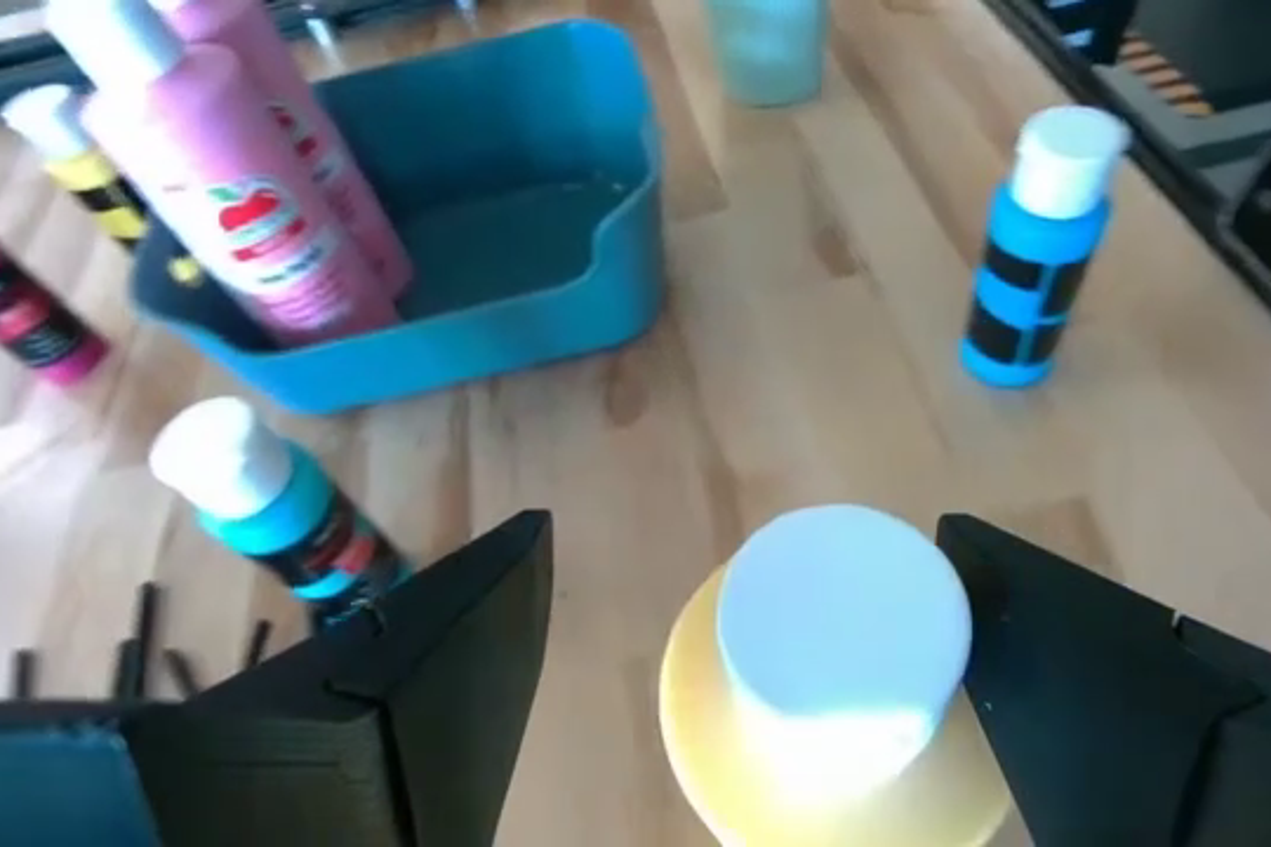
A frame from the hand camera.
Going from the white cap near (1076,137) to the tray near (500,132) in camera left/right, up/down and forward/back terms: 20 cm left, 6 cm up and 15 cm forward.
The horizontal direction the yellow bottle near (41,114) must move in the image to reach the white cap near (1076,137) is right.
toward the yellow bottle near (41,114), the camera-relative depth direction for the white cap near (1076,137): farther
